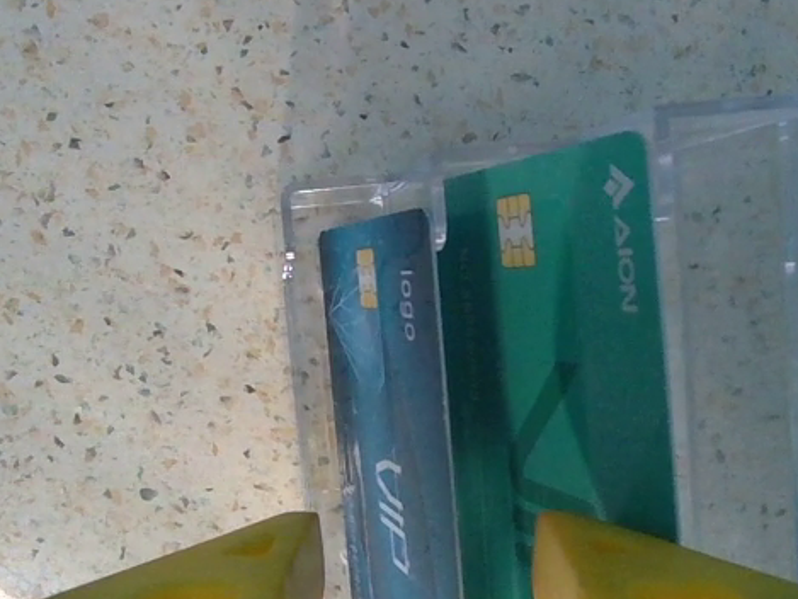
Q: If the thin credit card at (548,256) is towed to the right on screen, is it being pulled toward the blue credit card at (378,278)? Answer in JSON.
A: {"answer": "no"}
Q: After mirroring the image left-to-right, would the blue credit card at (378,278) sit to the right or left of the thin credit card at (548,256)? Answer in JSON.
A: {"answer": "right"}
